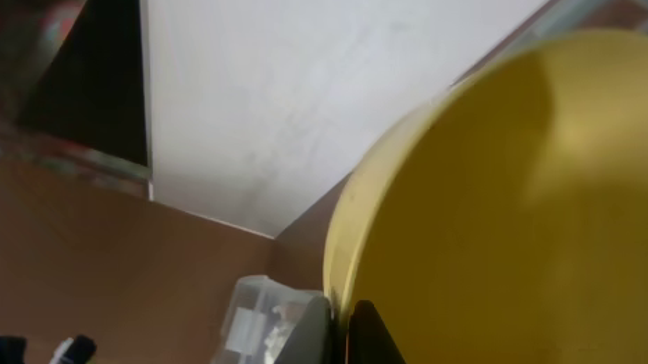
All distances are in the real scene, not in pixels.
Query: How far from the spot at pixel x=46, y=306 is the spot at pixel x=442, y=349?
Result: 1.191 meters
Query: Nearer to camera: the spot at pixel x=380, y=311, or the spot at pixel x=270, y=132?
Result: The spot at pixel x=380, y=311
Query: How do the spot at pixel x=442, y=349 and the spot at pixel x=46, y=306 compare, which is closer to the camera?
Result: The spot at pixel x=442, y=349
